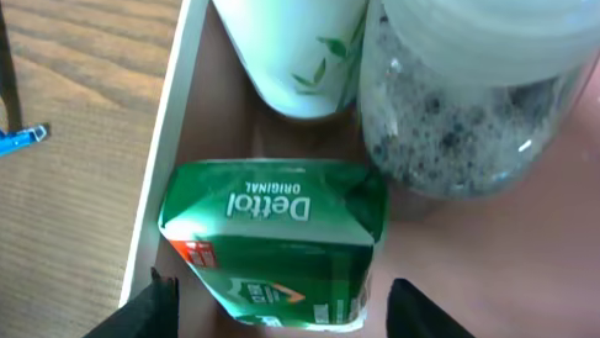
**Question:** What distance separates the spot at 513,91 from the camera, in cm? Digits only.
**Answer:** 7.4

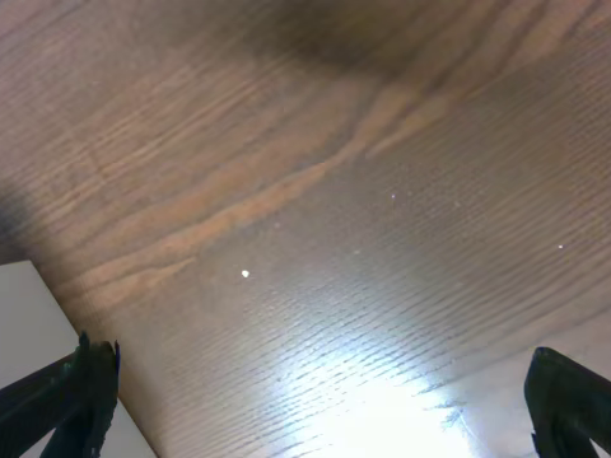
**Question:** What distance separates the spot at 409,288 from the camera, in cm? Digits only.
**Answer:** 27.8

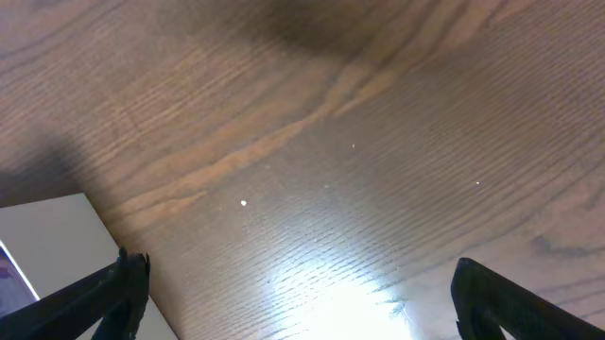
**Question:** What distance separates the spot at 591,93 from the camera, in cm? Digits only.
**Answer:** 25.5

